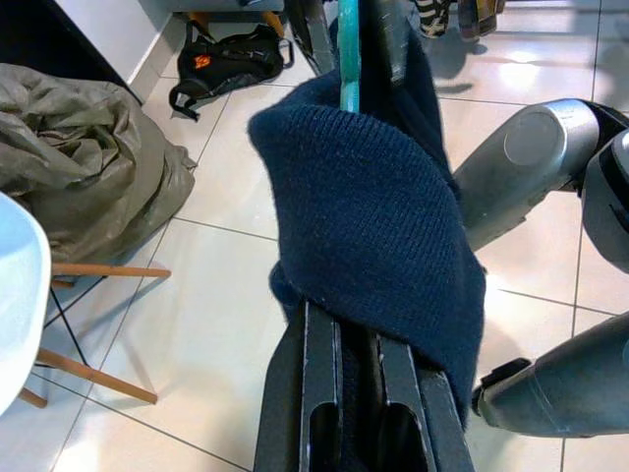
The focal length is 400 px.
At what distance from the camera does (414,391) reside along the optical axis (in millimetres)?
66

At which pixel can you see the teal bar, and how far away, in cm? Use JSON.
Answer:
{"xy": [348, 54], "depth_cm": 9.7}

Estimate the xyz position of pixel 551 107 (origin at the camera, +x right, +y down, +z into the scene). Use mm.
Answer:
(195, -105, 327)

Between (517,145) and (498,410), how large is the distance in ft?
1.513

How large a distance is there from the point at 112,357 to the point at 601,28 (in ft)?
5.344

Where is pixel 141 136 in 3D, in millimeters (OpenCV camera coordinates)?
(-450, -253, 1017)

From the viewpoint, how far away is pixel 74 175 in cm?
89.9

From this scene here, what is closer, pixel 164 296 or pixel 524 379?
pixel 524 379

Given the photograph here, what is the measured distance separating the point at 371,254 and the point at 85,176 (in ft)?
3.300

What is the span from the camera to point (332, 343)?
0.073 m

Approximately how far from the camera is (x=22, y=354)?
26.68 inches

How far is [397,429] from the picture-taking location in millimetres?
66

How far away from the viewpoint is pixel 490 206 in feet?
1.298

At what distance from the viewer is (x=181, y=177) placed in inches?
45.62

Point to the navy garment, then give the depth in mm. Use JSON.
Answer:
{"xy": [378, 220], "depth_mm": 79}

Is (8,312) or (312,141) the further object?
(8,312)

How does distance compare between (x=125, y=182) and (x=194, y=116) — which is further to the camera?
(x=194, y=116)

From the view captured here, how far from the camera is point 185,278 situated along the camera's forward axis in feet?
3.530

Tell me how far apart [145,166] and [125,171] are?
0.059m
